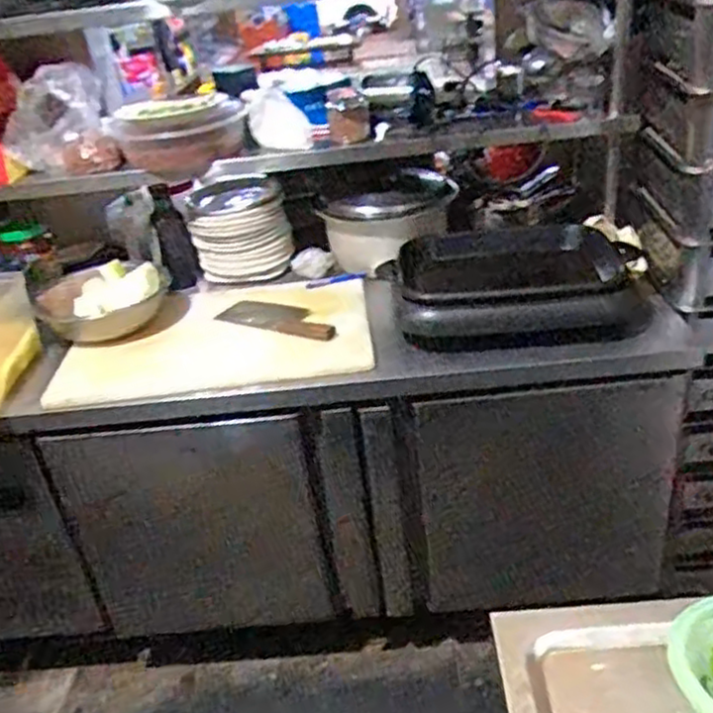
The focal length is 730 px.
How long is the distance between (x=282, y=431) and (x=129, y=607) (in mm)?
561

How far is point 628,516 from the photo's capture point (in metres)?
1.449

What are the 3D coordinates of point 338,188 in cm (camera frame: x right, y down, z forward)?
(-4.0, -36.9, 159.3)

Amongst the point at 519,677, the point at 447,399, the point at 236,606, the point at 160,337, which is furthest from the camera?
the point at 236,606

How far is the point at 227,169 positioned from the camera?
4.760ft

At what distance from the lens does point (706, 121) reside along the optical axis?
1.201 metres

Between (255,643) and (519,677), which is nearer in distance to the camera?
(519,677)

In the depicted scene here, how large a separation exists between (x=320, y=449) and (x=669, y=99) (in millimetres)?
978

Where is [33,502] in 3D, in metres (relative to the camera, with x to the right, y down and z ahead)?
(-0.604, 0.273, 1.356)

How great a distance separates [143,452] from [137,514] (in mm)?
164

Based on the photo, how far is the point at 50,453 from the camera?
1.295m

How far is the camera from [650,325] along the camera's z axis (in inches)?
50.07

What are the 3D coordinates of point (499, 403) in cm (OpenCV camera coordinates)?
(25.4, 8.3, 128.5)

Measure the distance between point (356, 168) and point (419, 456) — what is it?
62.4cm

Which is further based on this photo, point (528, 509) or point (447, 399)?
point (528, 509)

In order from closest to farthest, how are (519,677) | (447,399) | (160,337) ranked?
(519,677) → (447,399) → (160,337)

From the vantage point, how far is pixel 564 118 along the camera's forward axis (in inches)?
59.95

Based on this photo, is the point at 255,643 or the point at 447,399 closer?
the point at 447,399

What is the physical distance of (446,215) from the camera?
5.169ft

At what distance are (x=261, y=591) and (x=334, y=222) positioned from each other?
796 millimetres

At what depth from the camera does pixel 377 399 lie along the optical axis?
1.268m

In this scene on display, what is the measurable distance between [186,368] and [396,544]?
0.552 meters

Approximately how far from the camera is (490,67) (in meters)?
1.617
